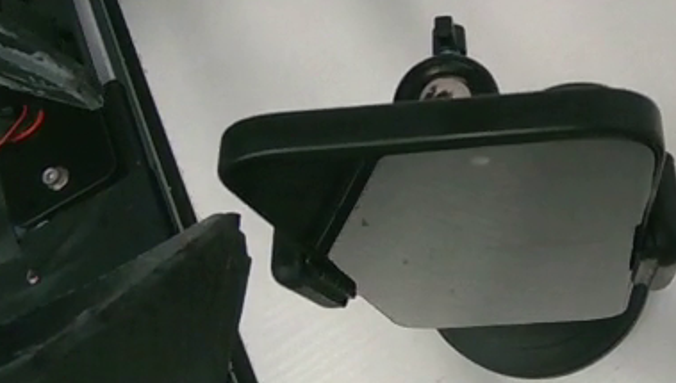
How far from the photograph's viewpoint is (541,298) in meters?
0.20

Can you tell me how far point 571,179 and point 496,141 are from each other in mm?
19

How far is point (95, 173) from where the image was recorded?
0.47 metres

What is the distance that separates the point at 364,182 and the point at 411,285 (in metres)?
0.07

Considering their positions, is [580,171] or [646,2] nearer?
[580,171]

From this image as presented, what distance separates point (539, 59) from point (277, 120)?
0.30 metres

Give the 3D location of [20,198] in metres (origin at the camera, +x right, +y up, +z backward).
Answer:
(-0.177, -0.002, -0.478)

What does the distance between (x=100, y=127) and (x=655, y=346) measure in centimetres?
32.8

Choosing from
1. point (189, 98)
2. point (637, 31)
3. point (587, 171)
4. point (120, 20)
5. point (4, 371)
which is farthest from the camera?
point (120, 20)

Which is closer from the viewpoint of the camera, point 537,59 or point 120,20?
point 537,59

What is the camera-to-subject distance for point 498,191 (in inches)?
5.07

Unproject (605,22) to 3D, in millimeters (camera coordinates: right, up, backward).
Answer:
(142, 90, -388)

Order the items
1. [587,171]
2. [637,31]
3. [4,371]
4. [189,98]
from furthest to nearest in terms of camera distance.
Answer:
[189,98] → [637,31] → [587,171] → [4,371]

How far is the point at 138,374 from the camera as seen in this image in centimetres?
11.1

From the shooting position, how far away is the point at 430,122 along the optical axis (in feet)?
0.37

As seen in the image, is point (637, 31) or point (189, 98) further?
point (189, 98)

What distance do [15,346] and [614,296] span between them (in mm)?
144

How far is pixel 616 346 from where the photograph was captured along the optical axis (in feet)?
1.11

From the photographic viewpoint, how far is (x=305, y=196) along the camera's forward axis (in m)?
0.14

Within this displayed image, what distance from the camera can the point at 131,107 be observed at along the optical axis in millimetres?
475

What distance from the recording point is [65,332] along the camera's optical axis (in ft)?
0.33

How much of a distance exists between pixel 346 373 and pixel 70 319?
29.0 cm

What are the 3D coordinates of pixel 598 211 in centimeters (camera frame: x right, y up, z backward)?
(4.7, -0.4, -13.5)
